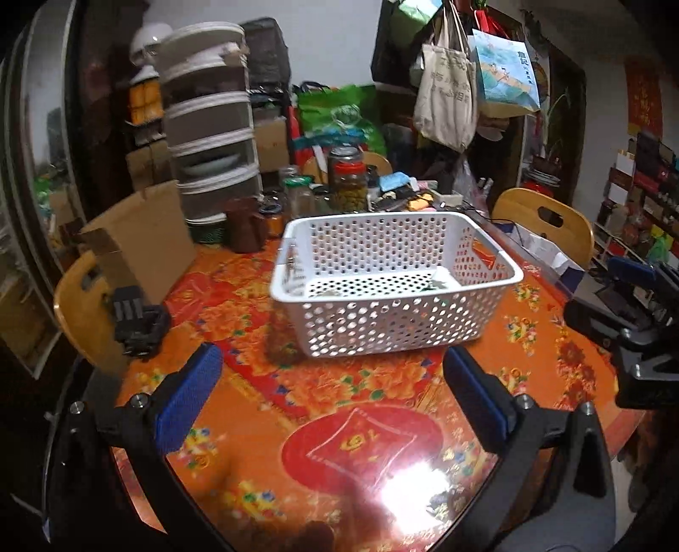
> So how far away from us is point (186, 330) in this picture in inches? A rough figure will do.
15 inches
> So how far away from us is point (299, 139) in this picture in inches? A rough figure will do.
41 inches
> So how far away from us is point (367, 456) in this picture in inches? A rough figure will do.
9 inches
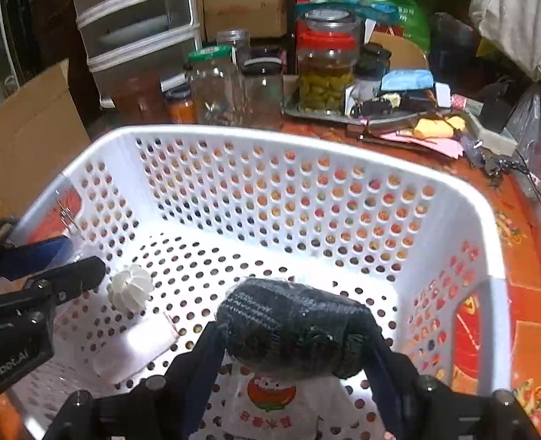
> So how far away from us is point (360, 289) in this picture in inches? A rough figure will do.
9 inches
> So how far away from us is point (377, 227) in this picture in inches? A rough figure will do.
8 inches
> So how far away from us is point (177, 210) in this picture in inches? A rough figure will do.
11 inches
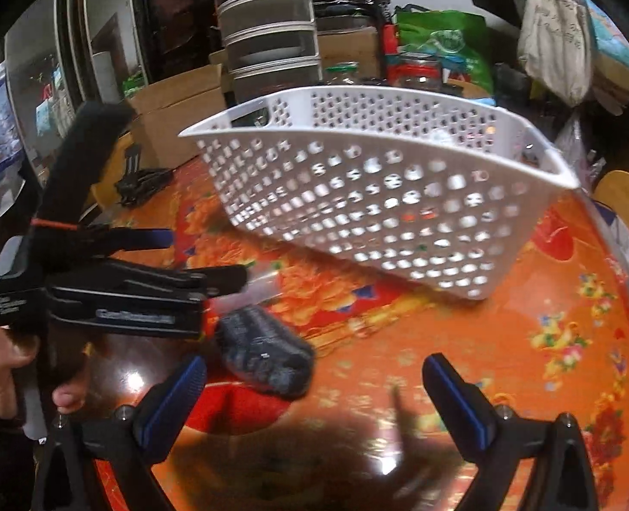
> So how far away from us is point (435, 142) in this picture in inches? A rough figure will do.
4 inches
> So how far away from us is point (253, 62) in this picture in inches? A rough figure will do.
21 inches
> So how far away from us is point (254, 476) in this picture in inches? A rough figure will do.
4 inches
